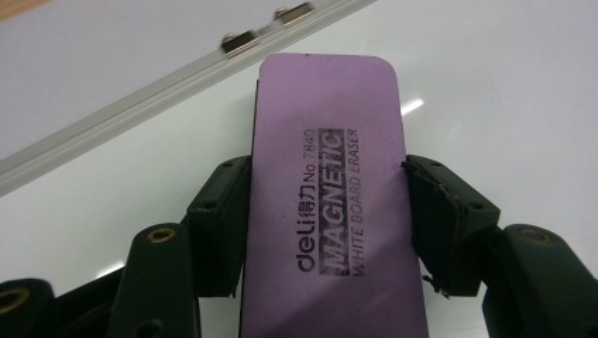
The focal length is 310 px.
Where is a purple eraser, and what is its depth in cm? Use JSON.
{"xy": [333, 282], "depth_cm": 7.6}
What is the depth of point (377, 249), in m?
0.080
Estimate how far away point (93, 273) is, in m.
0.120
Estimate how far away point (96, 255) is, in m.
0.122
